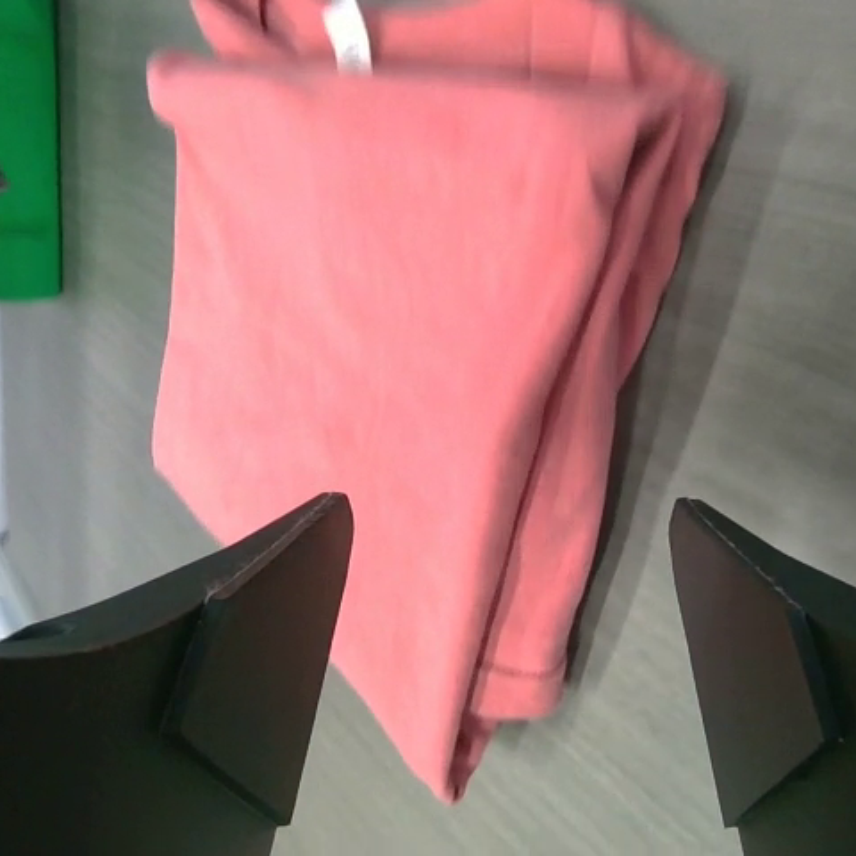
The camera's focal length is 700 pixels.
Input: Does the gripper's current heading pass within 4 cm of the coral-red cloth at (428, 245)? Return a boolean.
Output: true
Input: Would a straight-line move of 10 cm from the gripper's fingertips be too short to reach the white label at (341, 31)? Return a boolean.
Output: true
